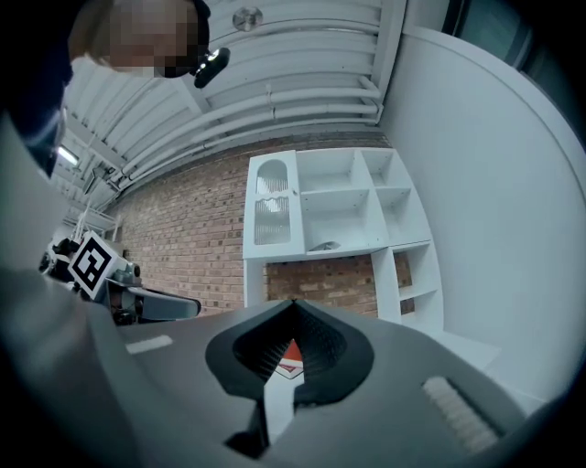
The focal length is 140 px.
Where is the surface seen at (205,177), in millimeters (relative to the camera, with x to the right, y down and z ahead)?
(-956, -573, 1278)

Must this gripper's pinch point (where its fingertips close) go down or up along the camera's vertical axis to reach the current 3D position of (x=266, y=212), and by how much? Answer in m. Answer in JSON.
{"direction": "up", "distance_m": 0.150}

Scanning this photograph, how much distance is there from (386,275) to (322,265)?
15.73 inches

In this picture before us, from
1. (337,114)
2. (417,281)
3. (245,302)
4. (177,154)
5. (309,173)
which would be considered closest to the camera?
(245,302)

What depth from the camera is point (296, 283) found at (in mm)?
878

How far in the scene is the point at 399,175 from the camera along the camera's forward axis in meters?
0.75

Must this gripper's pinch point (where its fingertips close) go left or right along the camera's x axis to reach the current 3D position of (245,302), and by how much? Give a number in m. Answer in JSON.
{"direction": "left", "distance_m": 0.220}

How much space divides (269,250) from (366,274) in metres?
0.66

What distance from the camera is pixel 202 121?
965 millimetres

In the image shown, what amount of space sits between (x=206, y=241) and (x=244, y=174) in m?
0.70

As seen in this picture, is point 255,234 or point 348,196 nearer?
point 255,234

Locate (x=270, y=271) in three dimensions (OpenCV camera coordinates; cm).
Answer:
(-16.7, 28.0, 91.9)

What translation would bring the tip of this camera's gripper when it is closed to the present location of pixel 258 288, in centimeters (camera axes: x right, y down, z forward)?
(-20.0, 27.4, 63.6)

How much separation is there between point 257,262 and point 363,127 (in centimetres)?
172.5

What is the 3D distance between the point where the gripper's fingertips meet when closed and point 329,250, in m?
0.55

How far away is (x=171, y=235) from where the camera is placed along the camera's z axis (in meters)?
1.12

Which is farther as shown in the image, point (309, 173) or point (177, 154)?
point (177, 154)

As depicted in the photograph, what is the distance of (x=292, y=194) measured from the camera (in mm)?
708

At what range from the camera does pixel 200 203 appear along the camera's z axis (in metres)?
1.18

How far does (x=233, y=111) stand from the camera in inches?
37.51

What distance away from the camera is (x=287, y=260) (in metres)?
0.83

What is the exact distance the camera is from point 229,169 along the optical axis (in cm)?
125.7

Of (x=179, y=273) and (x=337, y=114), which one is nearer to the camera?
(x=179, y=273)

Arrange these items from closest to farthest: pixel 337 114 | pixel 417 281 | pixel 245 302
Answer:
pixel 245 302
pixel 417 281
pixel 337 114

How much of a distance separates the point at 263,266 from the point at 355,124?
1.73 m

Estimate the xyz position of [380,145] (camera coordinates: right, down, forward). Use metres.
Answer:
(0.871, -0.873, 1.148)

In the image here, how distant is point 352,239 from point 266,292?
663 mm
